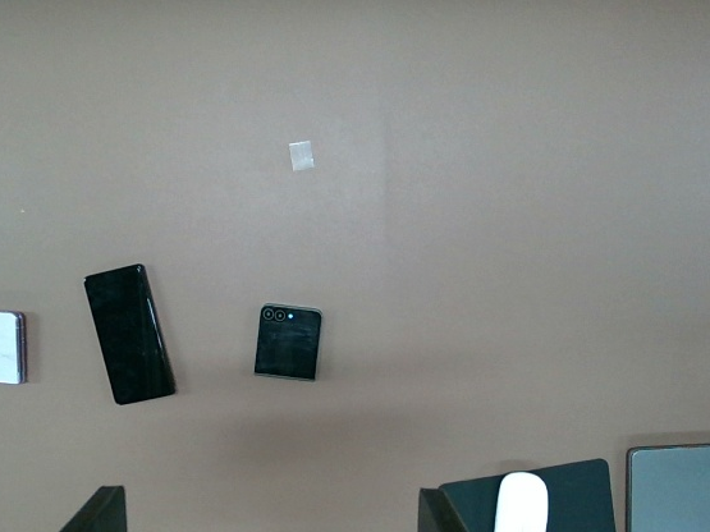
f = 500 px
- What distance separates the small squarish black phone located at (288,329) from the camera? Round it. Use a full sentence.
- Along the camera's viewing axis, the small squarish black phone located at (288,329) is 58 cm out.
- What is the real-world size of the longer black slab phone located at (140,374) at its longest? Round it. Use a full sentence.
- Measured along its longest side, the longer black slab phone located at (140,374) is about 16 cm.
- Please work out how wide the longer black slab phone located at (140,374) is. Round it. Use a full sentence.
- Side to side, the width of the longer black slab phone located at (140,374) is about 7 cm.
